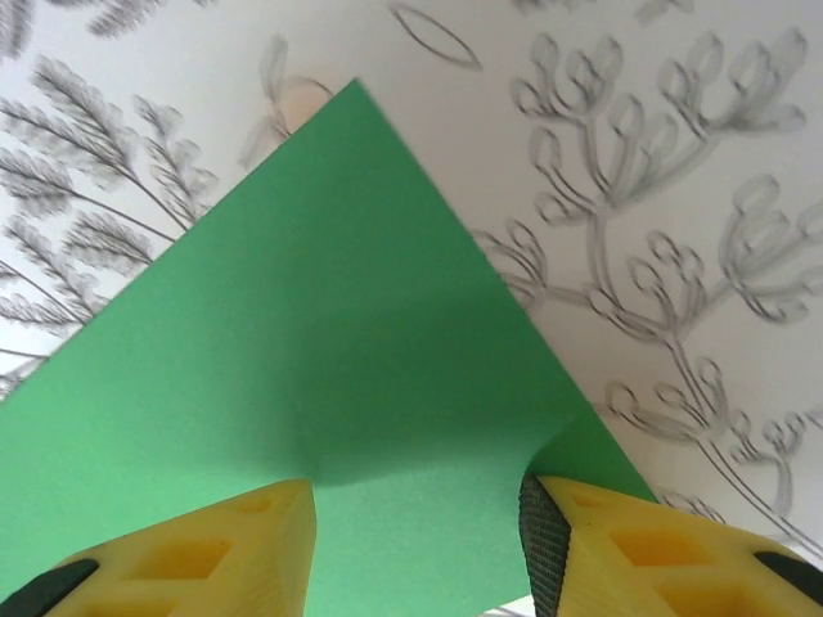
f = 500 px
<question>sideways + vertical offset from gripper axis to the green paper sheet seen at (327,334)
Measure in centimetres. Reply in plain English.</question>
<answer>The alignment correction needed for the green paper sheet in the gripper frame is 1.7 centimetres left and 3.0 centimetres up.</answer>
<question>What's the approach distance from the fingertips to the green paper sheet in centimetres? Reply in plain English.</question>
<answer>Along the gripper's pointing direction, the green paper sheet lies ahead of the fingertips by 0.9 centimetres.</answer>
